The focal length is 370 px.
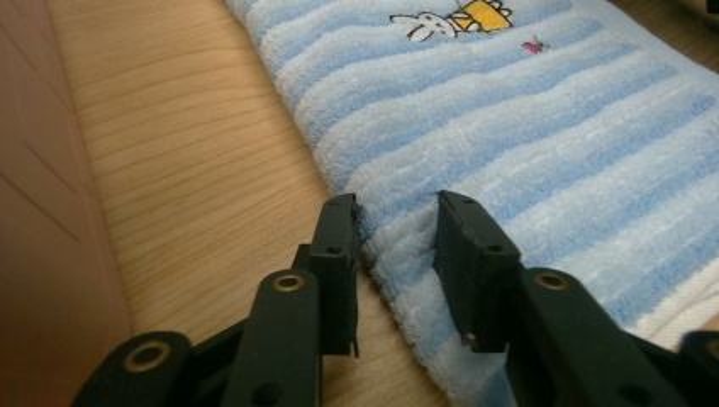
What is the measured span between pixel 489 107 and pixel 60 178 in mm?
130

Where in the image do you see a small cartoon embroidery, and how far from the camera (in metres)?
[450,19], 0.160 metres

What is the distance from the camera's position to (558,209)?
114mm

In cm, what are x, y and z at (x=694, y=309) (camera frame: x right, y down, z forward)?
(8.8, 2.8, 9.6)

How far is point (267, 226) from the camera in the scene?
118 mm

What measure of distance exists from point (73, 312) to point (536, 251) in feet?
0.343

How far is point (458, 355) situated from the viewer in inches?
3.19

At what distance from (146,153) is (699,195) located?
7.37 inches

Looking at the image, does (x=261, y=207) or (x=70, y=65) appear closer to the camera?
(x=261, y=207)

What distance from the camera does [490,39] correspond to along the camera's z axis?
0.155 meters

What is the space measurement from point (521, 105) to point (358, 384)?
10.8 cm

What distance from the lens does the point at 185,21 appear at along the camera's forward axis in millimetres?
170

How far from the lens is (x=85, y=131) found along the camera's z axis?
13.4 centimetres

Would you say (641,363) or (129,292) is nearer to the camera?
(641,363)

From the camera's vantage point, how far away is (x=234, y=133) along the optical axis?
0.450ft

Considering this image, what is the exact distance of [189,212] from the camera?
0.119 metres

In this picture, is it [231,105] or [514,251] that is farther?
[231,105]

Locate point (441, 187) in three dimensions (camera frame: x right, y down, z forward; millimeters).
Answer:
(22, -4, 99)
